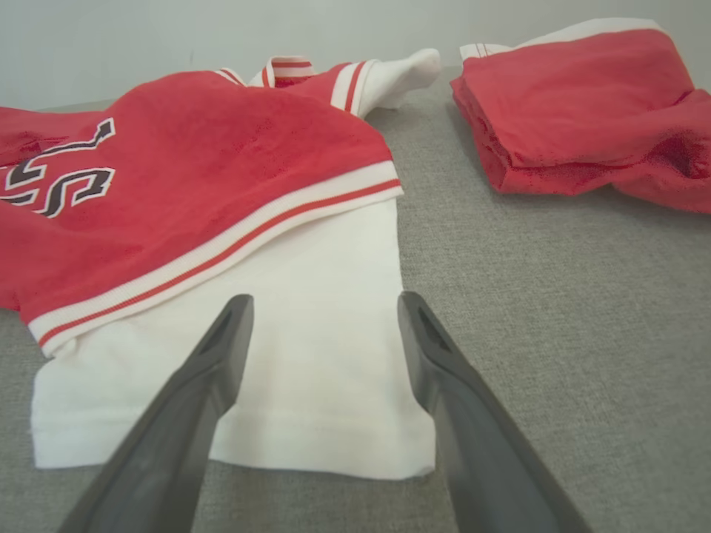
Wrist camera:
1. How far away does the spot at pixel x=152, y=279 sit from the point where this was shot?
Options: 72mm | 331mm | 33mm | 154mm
154mm
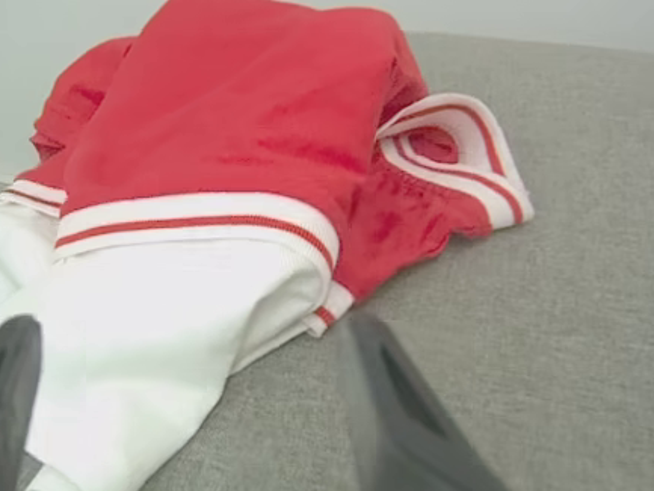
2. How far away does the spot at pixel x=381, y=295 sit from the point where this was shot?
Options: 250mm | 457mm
250mm
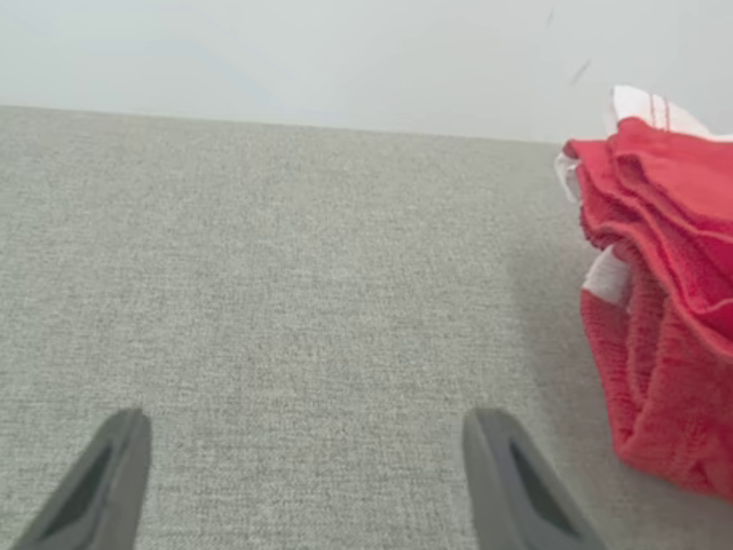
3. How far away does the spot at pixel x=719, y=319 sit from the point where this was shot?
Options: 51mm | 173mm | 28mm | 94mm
173mm
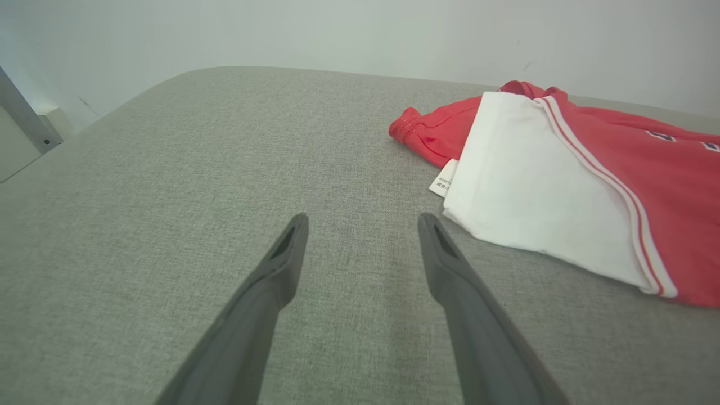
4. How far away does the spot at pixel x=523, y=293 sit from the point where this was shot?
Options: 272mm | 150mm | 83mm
150mm
